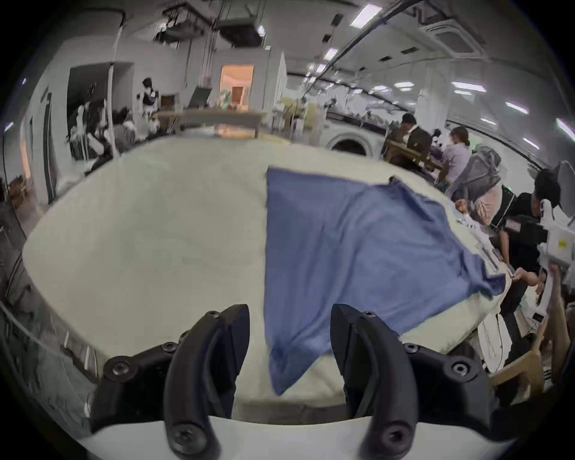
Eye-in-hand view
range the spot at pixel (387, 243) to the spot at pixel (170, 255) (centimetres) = 36.8
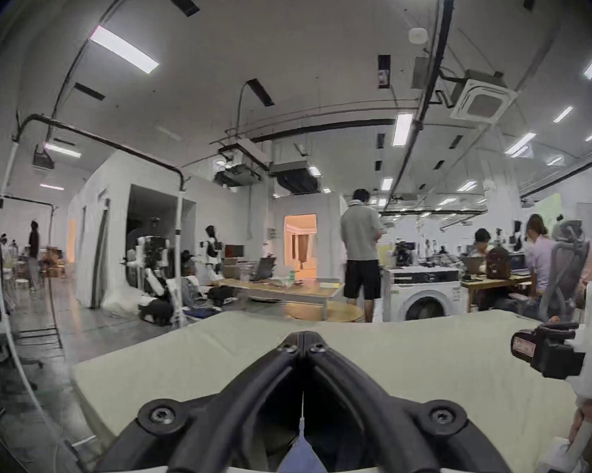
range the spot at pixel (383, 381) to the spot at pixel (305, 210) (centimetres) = 639.1
